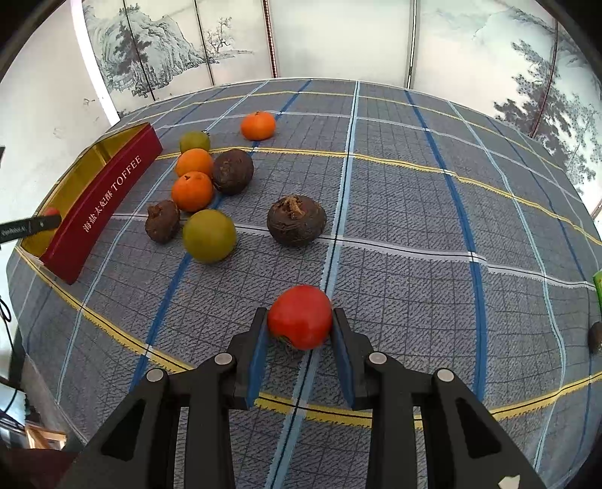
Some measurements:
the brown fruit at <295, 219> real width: 0.038 meters
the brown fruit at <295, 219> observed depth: 0.141 meters
